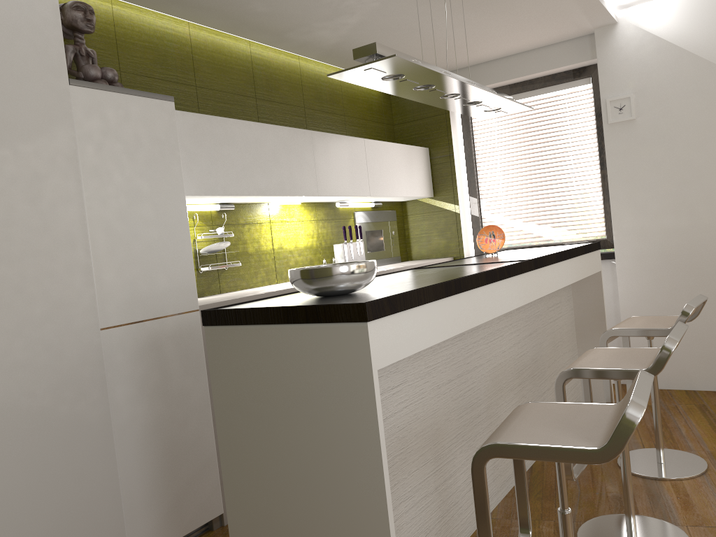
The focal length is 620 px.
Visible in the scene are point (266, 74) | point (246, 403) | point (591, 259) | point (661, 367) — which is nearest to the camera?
point (246, 403)

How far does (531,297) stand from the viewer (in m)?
2.92

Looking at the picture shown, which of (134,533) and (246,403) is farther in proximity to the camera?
(134,533)

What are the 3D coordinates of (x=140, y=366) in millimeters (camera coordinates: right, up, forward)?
(-938, -422, 2680)

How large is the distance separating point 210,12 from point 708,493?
3497 millimetres

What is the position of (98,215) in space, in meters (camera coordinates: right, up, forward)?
(-1.07, 0.22, 2.56)

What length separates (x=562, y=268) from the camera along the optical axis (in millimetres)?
3383

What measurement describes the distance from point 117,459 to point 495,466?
1692mm

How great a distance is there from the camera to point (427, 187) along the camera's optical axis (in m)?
5.39

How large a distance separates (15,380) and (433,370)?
1556 millimetres

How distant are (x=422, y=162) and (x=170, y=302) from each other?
3.06 meters

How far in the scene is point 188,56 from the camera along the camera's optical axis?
12.0ft

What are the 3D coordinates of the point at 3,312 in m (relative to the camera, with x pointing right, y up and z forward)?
(-1.27, -0.16, 2.22)

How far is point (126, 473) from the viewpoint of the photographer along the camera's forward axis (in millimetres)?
2590

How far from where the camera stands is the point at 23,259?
90.1 inches

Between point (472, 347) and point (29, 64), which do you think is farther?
point (472, 347)

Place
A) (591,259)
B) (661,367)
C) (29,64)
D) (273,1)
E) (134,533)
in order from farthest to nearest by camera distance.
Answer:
(591,259) → (273,1) → (134,533) → (29,64) → (661,367)

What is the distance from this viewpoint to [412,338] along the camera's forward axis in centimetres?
193

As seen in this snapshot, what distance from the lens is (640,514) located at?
2.68 m

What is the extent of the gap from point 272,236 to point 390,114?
2067 mm

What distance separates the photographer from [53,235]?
2.39 meters

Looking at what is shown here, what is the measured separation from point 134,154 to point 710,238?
375 centimetres
